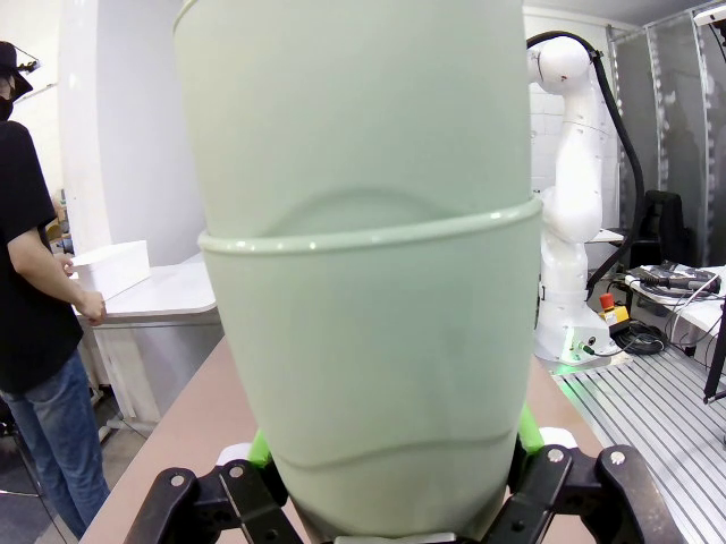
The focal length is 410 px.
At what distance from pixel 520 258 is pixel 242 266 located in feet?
0.16

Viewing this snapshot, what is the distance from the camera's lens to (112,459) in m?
1.65

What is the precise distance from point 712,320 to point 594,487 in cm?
103.3

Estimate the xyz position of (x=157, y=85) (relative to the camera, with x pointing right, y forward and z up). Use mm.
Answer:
(-1263, 2064, 1185)

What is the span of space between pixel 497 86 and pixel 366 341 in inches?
1.91

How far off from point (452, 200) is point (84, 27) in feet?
7.23

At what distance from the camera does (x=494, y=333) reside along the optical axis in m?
0.07

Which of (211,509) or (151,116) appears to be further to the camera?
(151,116)

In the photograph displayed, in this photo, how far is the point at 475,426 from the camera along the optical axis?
3.16 inches

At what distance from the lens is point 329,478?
0.276ft

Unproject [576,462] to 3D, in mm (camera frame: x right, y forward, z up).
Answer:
(54, 89, -47)

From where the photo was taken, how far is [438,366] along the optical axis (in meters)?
0.07

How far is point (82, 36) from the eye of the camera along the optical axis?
1353mm

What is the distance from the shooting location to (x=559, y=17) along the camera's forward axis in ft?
10.08

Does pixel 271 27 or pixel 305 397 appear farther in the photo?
pixel 305 397

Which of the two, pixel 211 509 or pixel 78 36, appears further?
pixel 78 36

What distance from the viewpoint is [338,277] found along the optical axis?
2.54 inches

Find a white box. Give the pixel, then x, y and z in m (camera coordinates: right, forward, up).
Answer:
(115,269), at (-0.899, 1.284, 0.045)
